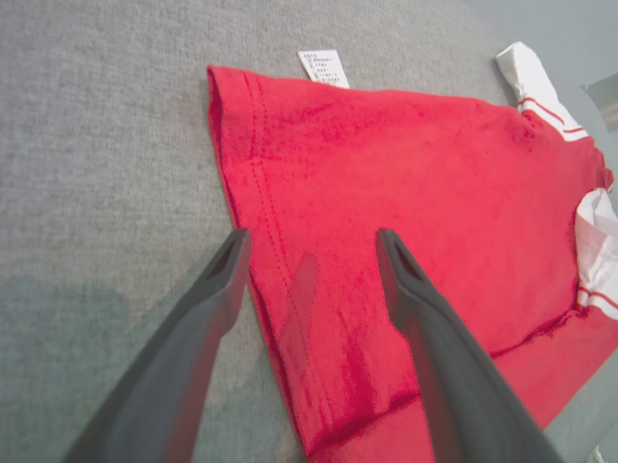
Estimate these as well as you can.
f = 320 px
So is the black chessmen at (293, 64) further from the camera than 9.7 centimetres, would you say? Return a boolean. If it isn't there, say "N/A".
N/A
Point to the garment, then give the depth in centimeters. If it isn't there, say "N/A".
(438, 166), 19.2 centimetres
